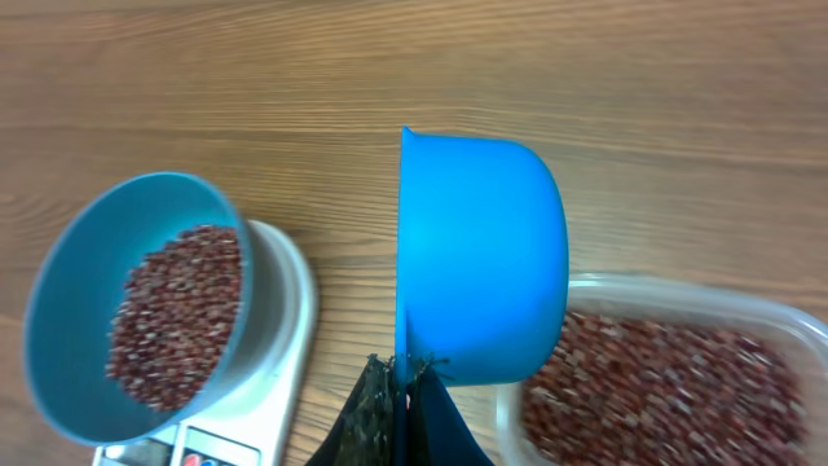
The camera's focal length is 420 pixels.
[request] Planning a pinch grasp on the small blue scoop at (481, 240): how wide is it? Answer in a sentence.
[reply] The real-world width of the small blue scoop at (481, 240) is close to 45 mm.
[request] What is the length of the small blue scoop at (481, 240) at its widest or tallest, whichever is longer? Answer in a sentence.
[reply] The physical length of the small blue scoop at (481, 240) comes to roughly 73 mm.
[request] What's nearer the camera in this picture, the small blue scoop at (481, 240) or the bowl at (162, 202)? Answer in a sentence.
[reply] Comparing the small blue scoop at (481, 240) with the bowl at (162, 202), the nearer to the camera is the small blue scoop.
